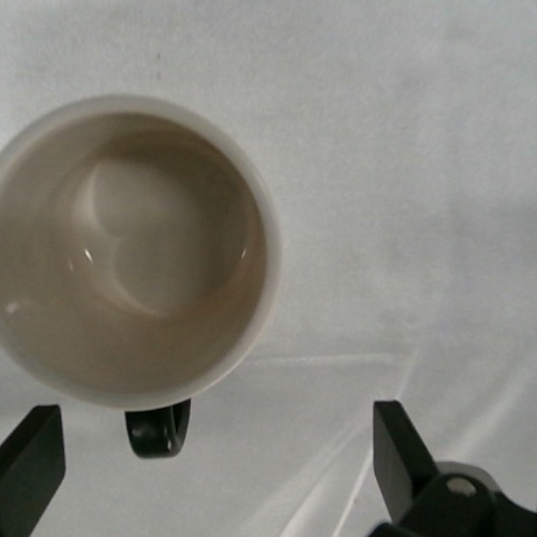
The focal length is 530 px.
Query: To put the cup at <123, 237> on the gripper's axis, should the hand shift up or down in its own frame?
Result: up
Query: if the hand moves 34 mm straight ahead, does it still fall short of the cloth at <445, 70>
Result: yes
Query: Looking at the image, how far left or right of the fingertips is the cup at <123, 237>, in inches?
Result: left: 1.8 in
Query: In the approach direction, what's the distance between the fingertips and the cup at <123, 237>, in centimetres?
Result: approx. 6.9 cm
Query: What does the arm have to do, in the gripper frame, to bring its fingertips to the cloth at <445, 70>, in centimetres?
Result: right: 9.5 cm, up: 11.7 cm and forward: 8.1 cm
